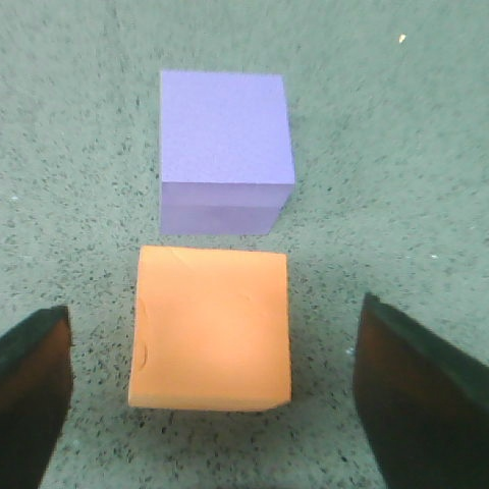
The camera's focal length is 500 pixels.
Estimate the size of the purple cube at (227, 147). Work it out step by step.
Real size ≈ 8.3 cm
Opposite edges: (227, 234), (228, 74)
Apparent size = √((228 − 227)² + (234 − 74)²) = 160 px
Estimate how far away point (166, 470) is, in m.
0.227
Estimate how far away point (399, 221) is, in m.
0.293
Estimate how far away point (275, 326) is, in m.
0.200
